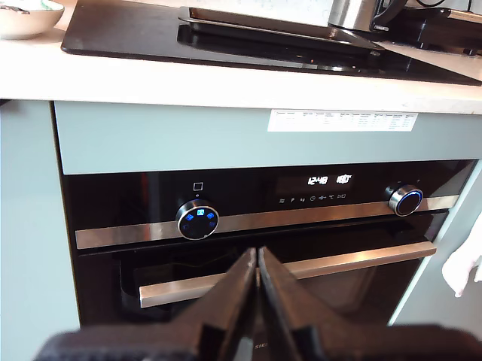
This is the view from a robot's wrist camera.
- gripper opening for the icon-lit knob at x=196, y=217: 44 mm
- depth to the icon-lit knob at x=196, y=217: 366 mm
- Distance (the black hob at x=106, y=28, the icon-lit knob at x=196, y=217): 243 mm
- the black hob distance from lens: 393 mm
